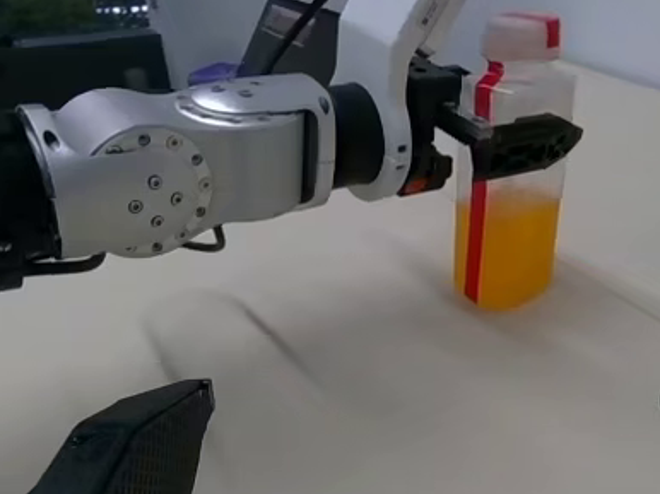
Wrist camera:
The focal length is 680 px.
(1) What's your best estimate of how long the cap at pixel (x=513, y=36) is? A rough figure will do.
Solution: around 4 cm
(2) is the cap at pixel (x=513, y=36) thinner than 4 cm across
True or false?
Solution: True.
(3) At what distance from the camera does the cap at pixel (x=513, y=36) appear? A rough figure will do.
Solution: Approximately 32 cm.
